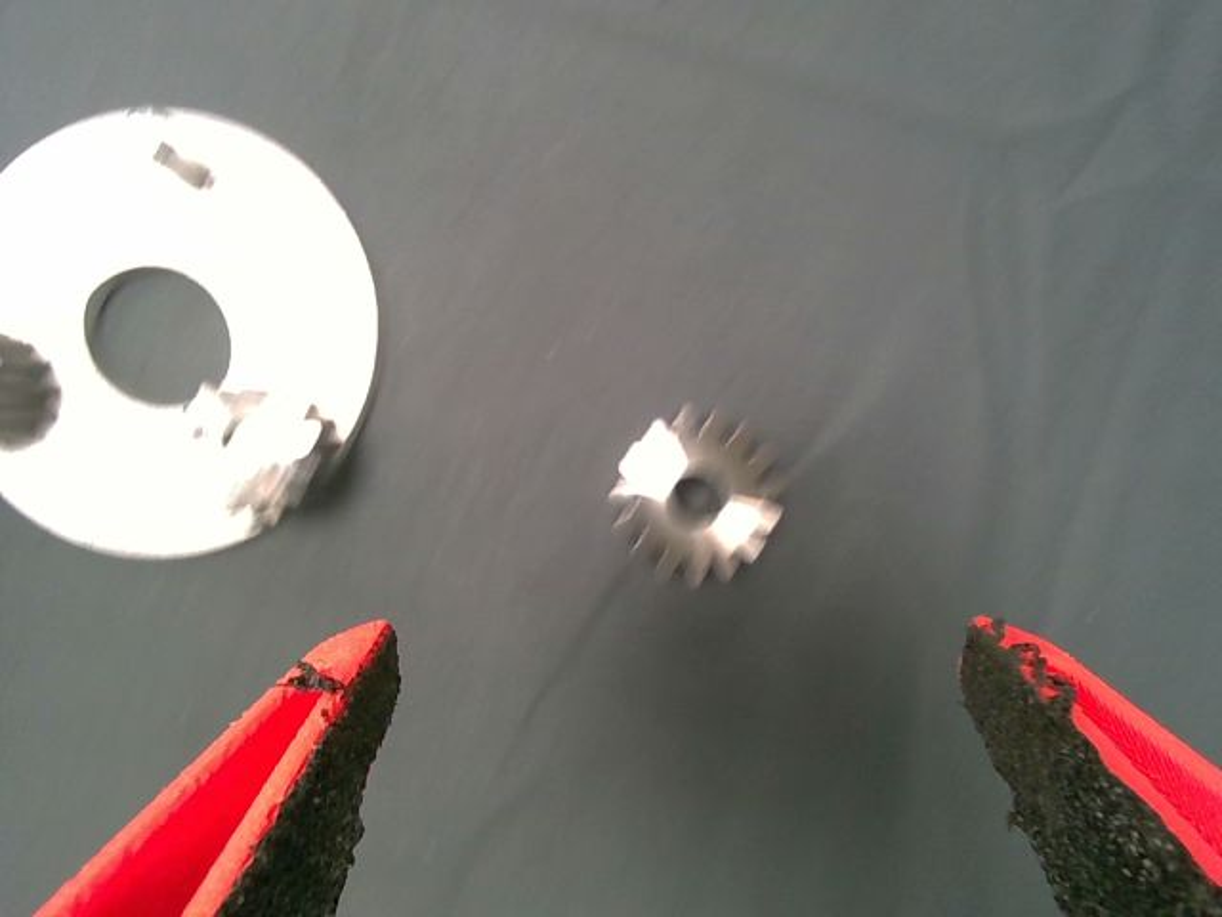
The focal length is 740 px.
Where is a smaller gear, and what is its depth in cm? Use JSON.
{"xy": [697, 488], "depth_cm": 23.1}
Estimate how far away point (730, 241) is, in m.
0.247
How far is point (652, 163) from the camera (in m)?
0.245
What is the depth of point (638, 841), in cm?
25.3
